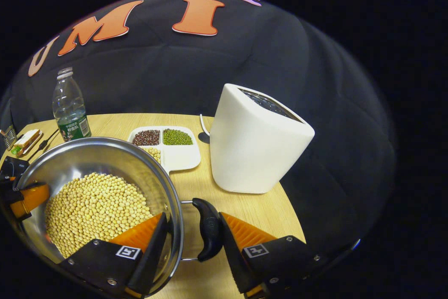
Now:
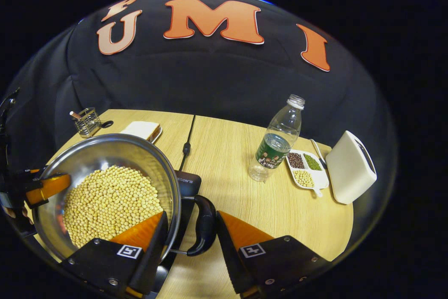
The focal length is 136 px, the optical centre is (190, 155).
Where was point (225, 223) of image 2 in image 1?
on the gripper
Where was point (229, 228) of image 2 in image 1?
on the gripper
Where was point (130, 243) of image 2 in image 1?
on the gripper
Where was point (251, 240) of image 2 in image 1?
on the gripper
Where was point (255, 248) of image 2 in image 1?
on the gripper
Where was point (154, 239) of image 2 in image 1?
on the gripper
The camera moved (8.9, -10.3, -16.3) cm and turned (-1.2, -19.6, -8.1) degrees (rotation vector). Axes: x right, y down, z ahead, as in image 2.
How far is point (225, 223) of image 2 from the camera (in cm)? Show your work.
In image 1: it moves with the camera, so can't triangulate
Depth ≈ 11.0 cm
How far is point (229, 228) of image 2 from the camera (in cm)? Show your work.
In image 1: it moves with the camera, so can't triangulate
Depth ≈ 10.0 cm
